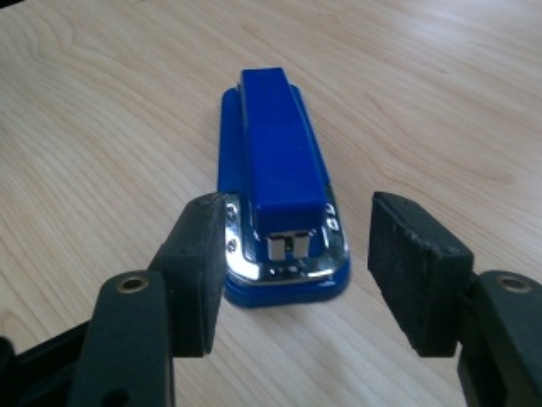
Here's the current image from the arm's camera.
[request] What's the range from the camera to the spot at (227, 358)?
[reply] 14.5 cm
[request] How far is the spot at (459, 80) from where the picture was taken?
[reply] 24.4 cm
[request] I'd like to know which is nearer the camera: the spot at (402, 170) or the spot at (358, 63).
[reply] The spot at (402, 170)
